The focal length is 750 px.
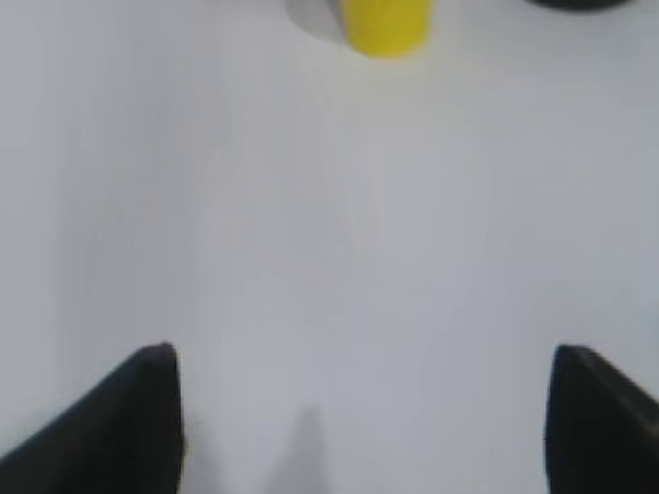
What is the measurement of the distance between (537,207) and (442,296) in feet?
0.21

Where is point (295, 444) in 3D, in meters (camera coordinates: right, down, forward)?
(-0.013, 0.077, 0.302)

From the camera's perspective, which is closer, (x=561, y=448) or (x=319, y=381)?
(x=561, y=448)

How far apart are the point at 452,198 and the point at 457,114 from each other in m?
0.05

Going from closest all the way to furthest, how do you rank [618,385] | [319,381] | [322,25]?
[618,385], [319,381], [322,25]

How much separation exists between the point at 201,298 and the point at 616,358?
17.8 centimetres

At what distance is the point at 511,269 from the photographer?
335 millimetres

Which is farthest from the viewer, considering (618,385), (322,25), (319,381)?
(322,25)

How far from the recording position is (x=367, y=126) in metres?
0.39

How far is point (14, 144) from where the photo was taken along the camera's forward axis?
1.314 feet

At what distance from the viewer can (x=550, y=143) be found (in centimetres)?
37.1

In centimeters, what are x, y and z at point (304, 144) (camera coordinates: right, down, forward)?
(-1.3, -5.2, 38.4)

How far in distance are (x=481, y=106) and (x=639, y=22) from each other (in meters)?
0.11

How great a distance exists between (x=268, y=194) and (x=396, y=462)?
0.466 feet

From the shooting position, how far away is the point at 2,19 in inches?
18.04

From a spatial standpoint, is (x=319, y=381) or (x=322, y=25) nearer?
(x=319, y=381)

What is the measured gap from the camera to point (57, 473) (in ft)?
0.27

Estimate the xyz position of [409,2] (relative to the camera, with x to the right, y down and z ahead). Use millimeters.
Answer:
(41, -125, 378)

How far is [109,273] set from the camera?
352 mm

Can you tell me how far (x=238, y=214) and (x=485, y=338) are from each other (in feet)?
0.43

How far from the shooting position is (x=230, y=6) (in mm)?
449

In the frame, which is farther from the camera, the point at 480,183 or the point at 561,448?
the point at 480,183

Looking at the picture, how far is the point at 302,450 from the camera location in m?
0.30
